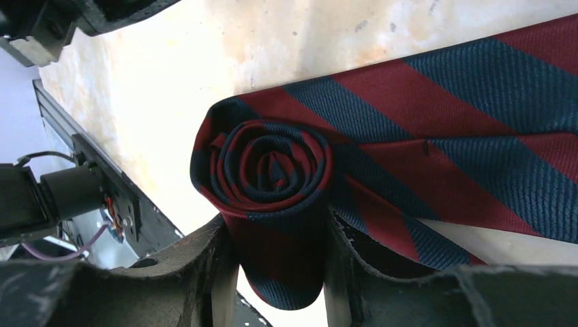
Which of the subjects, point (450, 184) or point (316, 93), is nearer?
point (450, 184)

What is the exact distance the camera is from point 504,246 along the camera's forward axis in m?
0.107

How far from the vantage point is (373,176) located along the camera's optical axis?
12.9 centimetres

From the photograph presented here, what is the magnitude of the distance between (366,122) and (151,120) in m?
0.215

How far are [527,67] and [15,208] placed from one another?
43.6cm

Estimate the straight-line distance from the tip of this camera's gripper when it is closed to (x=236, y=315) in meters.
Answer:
0.162

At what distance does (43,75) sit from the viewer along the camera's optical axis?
48.8cm

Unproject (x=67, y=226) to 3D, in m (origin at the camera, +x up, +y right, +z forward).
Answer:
(-0.147, -0.532, 0.699)

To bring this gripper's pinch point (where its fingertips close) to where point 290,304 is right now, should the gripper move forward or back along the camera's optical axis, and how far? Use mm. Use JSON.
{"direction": "back", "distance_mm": 29}

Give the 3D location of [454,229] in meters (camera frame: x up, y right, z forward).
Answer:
(-0.026, 0.066, 0.117)

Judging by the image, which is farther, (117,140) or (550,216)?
(117,140)

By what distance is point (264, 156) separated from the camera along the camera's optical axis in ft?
0.445

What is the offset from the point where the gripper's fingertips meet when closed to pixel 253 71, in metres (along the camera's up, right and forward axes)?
(0.073, -0.016, 0.016)

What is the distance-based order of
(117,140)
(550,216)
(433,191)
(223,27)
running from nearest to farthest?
(550,216) < (433,191) < (223,27) < (117,140)

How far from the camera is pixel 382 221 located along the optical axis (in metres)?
0.128

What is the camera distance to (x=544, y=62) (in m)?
0.084

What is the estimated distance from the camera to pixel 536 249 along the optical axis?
0.330ft

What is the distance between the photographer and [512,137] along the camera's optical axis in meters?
0.094

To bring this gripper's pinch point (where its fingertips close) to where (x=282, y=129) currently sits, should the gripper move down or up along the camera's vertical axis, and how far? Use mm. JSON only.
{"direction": "up", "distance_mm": 37}

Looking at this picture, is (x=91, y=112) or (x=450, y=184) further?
(x=91, y=112)

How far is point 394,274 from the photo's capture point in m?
0.064

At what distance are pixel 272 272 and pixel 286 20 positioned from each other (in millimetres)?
114

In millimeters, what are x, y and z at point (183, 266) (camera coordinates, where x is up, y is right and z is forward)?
(-24, -25, 70)

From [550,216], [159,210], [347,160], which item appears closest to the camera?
[550,216]

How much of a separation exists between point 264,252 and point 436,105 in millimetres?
83

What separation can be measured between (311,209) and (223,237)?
0.032m
